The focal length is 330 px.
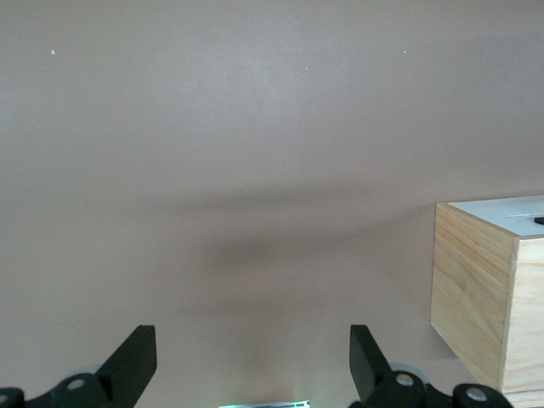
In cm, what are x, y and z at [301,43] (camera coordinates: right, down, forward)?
(4.3, -26.2, 52.4)

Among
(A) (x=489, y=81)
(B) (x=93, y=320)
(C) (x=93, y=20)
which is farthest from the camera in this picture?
(B) (x=93, y=320)

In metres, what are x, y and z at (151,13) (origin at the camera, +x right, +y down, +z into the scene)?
(-0.190, -0.301, 0.505)

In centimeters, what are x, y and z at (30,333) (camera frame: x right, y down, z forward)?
(-48.1, 24.8, 64.3)

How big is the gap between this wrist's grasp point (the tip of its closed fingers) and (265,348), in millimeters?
551

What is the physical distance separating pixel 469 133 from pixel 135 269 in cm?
65.1

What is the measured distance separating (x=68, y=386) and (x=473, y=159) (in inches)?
25.73

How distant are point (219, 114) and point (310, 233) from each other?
26.4 centimetres

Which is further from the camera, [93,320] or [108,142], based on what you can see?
[93,320]

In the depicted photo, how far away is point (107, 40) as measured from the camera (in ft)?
1.685

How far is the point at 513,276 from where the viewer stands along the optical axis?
415mm

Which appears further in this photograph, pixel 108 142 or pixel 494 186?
pixel 494 186

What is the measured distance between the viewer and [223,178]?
1.892 ft

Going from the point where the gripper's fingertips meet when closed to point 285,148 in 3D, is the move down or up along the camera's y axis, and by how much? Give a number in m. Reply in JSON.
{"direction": "up", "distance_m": 0.164}

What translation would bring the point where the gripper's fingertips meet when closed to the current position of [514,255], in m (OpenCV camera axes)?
(0.313, -0.002, 0.247)

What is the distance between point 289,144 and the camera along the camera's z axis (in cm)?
56.5

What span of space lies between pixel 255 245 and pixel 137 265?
0.225 m

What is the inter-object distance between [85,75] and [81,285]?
378 mm

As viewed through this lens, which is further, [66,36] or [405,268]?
[405,268]

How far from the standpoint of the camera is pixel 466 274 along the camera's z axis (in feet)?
1.706

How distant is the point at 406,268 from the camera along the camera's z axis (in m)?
0.633

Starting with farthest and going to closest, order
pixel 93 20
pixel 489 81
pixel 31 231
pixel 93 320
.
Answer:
pixel 93 320, pixel 31 231, pixel 489 81, pixel 93 20

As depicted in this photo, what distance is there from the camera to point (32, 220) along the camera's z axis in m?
0.585

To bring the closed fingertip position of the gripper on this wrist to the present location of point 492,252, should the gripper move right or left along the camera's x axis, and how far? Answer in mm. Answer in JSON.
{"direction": "right", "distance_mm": 313}

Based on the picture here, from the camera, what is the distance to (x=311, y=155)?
0.572 meters

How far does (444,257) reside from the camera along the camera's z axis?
0.588m

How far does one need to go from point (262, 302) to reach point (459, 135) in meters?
0.470
